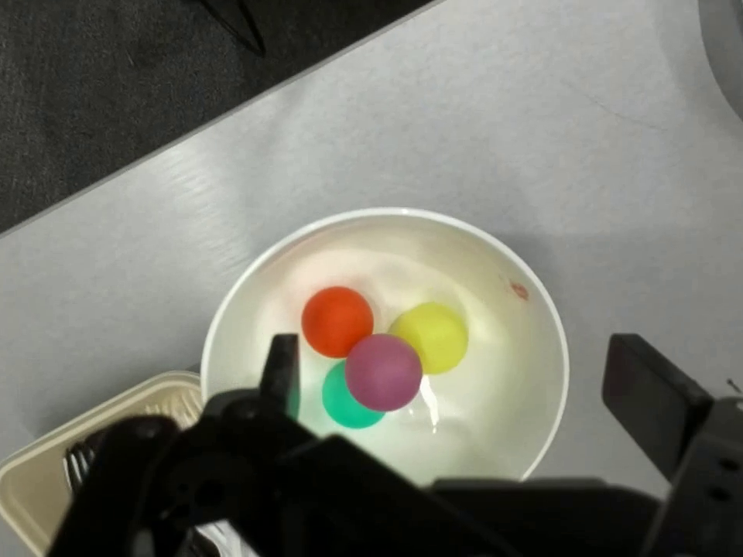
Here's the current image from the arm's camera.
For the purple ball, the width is 1.6 in.
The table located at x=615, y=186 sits 12.8 in from the camera.
